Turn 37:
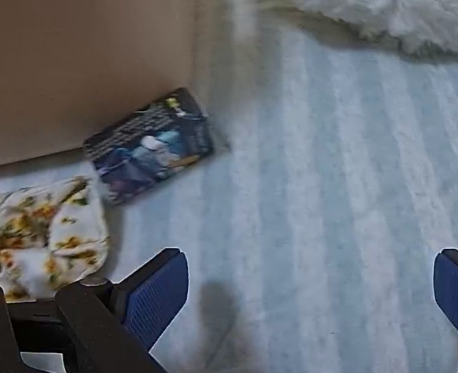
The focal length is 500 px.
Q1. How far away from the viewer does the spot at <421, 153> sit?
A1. Approx. 200 millimeters.

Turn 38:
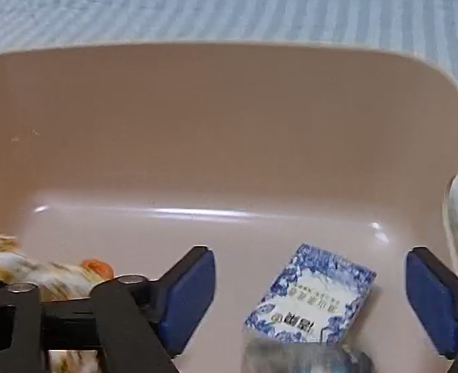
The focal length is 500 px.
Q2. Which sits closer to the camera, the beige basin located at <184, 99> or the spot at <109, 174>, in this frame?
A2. The beige basin located at <184, 99>.

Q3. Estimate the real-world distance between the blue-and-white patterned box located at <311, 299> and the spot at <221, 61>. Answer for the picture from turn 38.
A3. Approx. 134 millimeters.

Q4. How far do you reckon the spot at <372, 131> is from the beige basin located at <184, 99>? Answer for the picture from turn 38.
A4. Approx. 108 millimeters.

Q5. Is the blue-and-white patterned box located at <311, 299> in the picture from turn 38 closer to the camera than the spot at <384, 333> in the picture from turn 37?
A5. Nope.

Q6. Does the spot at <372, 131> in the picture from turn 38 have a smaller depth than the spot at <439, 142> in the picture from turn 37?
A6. Nope.

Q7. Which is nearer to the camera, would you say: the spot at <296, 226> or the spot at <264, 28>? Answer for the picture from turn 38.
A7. The spot at <296, 226>.

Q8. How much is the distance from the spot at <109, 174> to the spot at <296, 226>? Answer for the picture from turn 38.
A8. Approx. 127 millimeters.

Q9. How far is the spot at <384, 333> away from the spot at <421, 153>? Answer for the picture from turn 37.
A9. Approx. 80 millimeters.

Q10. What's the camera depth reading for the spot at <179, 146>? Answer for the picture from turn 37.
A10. Approx. 205 millimeters.

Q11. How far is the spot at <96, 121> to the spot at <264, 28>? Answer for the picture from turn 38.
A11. Approx. 292 millimeters.

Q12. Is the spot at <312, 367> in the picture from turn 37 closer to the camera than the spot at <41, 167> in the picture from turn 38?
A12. Yep.

